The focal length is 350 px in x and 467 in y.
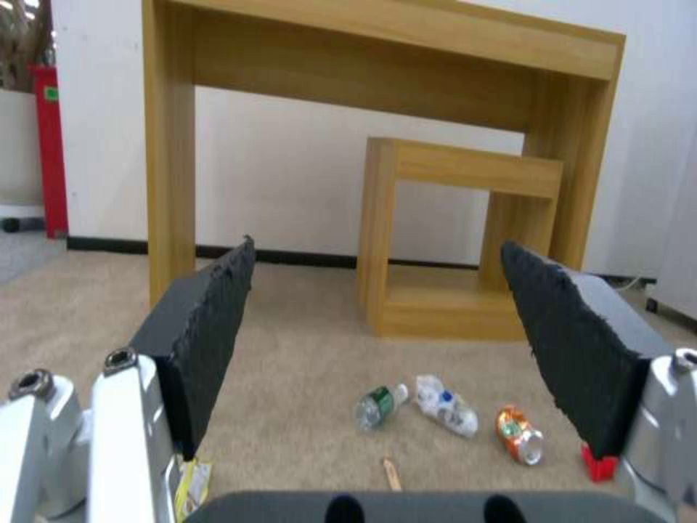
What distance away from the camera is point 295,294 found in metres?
1.336

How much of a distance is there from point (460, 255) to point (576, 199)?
2.131 ft

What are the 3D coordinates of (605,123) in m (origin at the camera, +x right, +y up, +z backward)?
(0.805, 0.327, -1.068)

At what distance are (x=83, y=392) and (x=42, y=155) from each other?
3.960 feet

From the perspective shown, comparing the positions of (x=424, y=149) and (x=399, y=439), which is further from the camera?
(x=424, y=149)

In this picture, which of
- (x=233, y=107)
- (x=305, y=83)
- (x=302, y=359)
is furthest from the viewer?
(x=233, y=107)

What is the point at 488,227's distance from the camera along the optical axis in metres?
1.472

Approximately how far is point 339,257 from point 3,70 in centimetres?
164.6

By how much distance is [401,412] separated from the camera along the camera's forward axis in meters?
0.814

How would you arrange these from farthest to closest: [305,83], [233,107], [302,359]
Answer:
[233,107], [305,83], [302,359]

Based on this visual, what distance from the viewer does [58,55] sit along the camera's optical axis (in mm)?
1345

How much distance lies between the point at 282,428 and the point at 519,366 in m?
0.740

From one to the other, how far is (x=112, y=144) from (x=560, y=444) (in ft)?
5.698

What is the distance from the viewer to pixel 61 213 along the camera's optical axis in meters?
1.555

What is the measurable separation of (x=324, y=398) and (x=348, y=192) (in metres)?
0.940

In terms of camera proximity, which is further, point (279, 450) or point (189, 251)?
point (189, 251)

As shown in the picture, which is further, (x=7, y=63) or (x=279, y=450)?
(x=7, y=63)

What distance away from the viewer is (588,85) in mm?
1109

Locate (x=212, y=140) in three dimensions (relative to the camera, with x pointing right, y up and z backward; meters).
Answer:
(-0.594, 0.399, -1.507)

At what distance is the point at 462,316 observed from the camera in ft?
3.790

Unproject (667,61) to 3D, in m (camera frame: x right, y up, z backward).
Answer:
(1.640, 0.776, -1.757)

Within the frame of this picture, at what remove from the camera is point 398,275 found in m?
1.365

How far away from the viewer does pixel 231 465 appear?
2.093 feet
